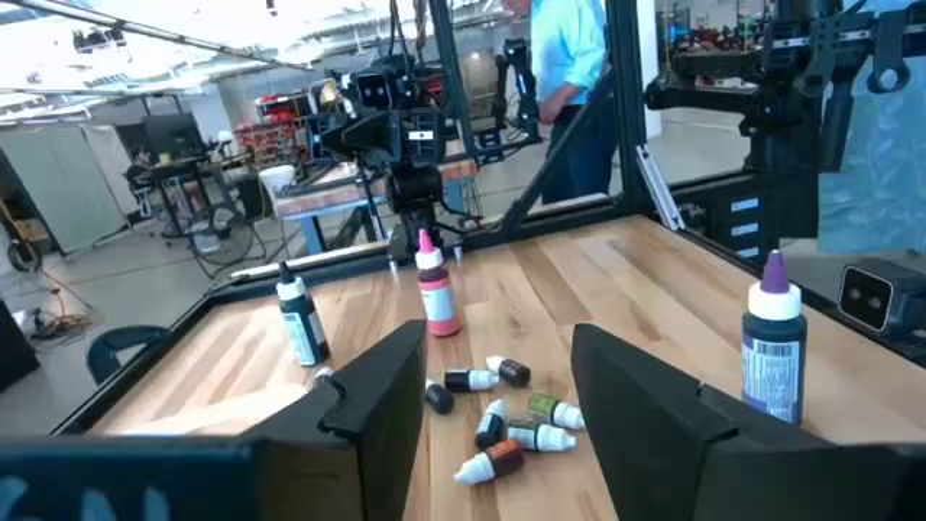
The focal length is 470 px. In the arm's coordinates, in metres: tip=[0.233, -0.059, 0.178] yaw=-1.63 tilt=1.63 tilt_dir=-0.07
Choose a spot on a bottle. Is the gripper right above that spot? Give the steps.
Bottle: at (773, 319)
Where the gripper would land: below the picture
Error right in the picture ≈ 0.160 m
Error up in the picture ≈ 0.161 m
Picture right, in the arm's axes = (cos(yaw), sin(yaw)) = (cos(-1.63), sin(-1.63)) = (-0.059, -0.998)
Picture up, in the arm's axes = (-sin(yaw), cos(yaw)) = (0.998, -0.059)
Move = error right × picture right + error up × picture up = 0.160 × (-0.059, -0.998) + 0.161 × (0.998, -0.059) = (0.151, -0.169) m
Goal = tip + move = (0.233, -0.059) + (0.151, -0.169) = (0.384, -0.228) m
Length of the move = √(0.151² + (-0.169)²) = 0.227 m
Lined up (within 0.02 m)? 0.227 ≥ 0.02, so no
